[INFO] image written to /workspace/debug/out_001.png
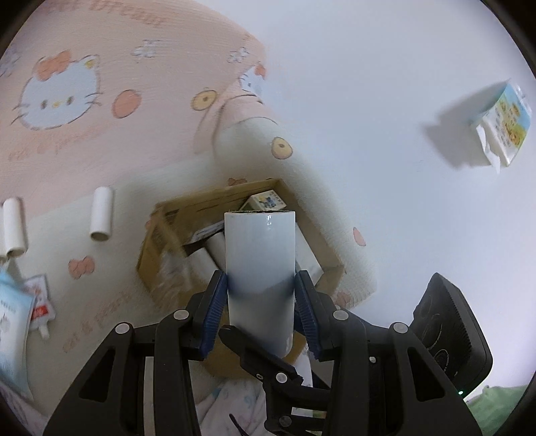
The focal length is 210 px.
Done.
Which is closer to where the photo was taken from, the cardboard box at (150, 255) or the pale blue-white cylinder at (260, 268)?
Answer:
Going with the pale blue-white cylinder.
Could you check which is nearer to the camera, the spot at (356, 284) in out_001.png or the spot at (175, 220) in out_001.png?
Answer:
The spot at (175, 220) in out_001.png, by the look of it.
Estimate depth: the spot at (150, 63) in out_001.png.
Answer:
0.281 metres from the camera.
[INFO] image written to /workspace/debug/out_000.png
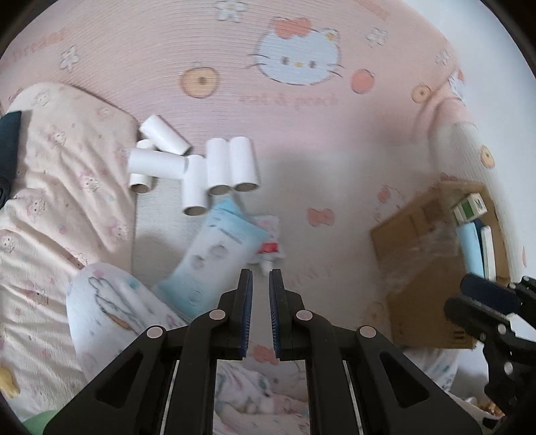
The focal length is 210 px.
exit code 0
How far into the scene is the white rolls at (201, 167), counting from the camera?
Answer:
I'd say 0.340 metres.
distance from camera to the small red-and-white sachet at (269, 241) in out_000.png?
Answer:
0.333 metres.
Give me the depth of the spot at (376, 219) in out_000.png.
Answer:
Roughly 0.395 metres.
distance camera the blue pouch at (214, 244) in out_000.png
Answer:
It's roughly 0.285 metres from the lens.
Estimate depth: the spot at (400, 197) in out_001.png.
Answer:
0.428 metres, roughly.
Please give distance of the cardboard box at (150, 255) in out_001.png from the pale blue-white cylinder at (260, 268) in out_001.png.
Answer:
0.211 metres or so.
